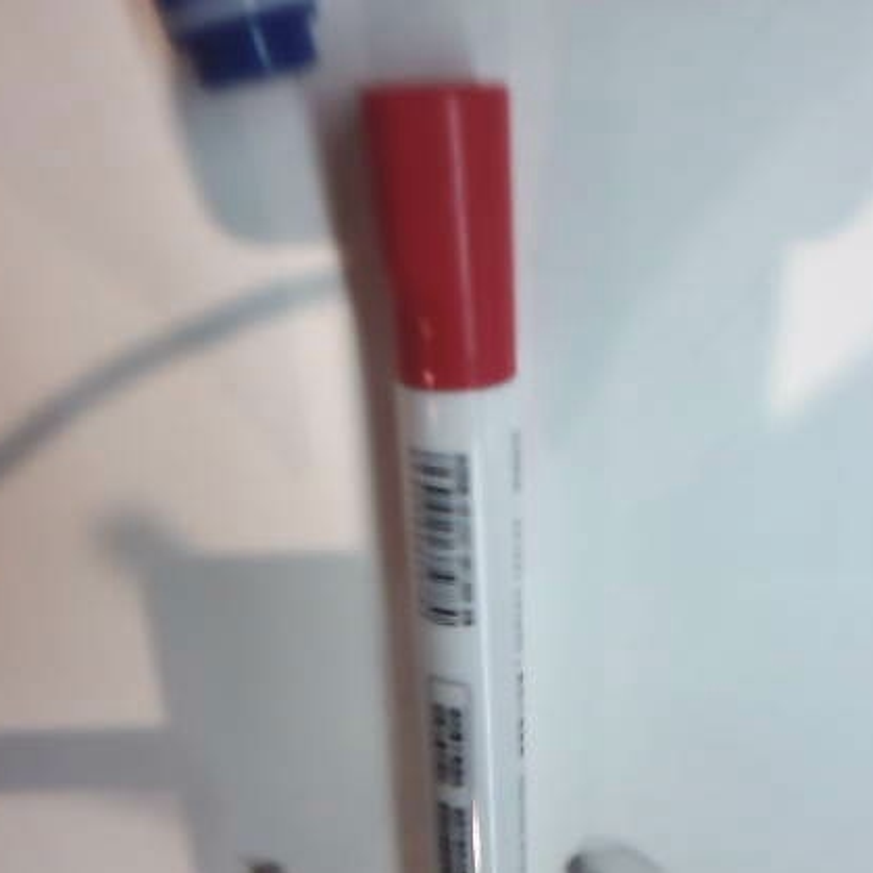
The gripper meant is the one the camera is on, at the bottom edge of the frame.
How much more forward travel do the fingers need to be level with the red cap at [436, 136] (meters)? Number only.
0.037

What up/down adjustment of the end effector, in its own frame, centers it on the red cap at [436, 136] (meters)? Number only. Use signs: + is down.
-0.063

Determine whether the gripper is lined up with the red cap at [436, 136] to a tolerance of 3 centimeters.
nope

